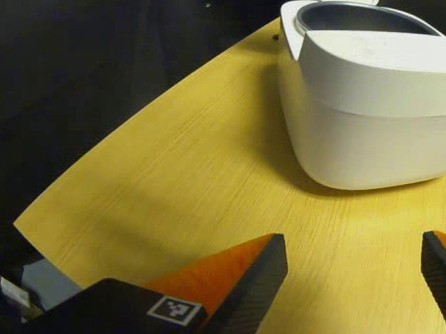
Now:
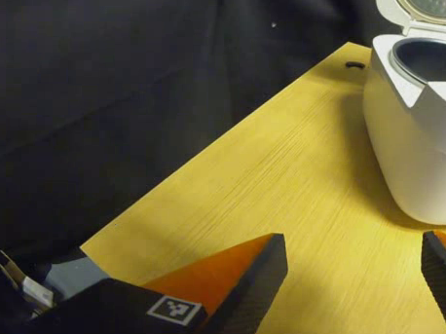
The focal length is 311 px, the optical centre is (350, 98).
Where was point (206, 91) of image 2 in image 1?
[145, 76]
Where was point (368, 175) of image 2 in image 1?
[278, 141]
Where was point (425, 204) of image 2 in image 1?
[332, 167]
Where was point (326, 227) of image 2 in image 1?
[232, 194]
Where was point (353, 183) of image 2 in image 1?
[262, 150]
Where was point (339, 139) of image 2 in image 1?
[254, 109]
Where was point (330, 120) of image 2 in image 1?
[248, 90]
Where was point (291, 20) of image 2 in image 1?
[226, 0]
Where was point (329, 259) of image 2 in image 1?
[232, 227]
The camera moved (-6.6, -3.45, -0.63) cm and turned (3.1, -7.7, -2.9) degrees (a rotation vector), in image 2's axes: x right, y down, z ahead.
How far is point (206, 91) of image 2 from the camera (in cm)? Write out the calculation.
In image 1: (145, 76)
Lens distortion: too large to triangulate
Depth by eye: about 89.9 cm
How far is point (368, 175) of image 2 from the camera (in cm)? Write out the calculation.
In image 1: (278, 141)
Lens distortion: too large to triangulate
Depth by eye: about 40.8 cm
